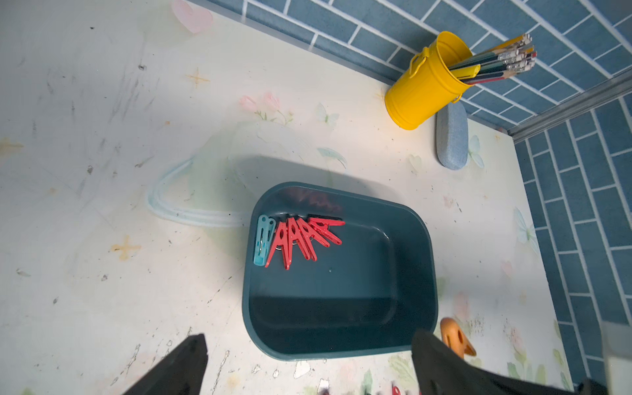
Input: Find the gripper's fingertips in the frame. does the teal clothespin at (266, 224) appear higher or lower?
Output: higher
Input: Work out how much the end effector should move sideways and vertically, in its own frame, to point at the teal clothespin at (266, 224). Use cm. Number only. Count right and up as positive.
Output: -5.0, -4.3
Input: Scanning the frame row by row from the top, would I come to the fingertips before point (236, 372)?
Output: yes
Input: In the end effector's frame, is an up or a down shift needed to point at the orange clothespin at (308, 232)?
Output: down
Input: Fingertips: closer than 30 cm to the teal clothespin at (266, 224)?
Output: yes
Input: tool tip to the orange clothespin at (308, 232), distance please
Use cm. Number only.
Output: 20.1
